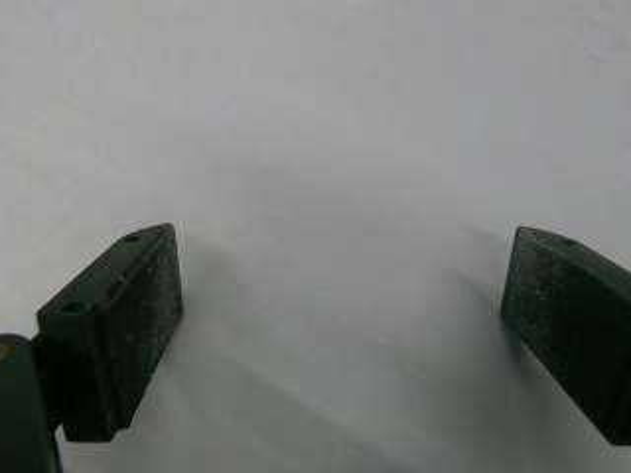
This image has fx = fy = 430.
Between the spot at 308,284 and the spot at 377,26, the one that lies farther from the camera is the spot at 377,26.
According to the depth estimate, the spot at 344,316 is 4.1 in from the camera.
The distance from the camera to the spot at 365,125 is 5.1 in.
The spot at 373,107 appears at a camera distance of 5.2 in.
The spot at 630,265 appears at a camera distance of 4.5 in.
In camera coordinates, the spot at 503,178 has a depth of 4.9 in.
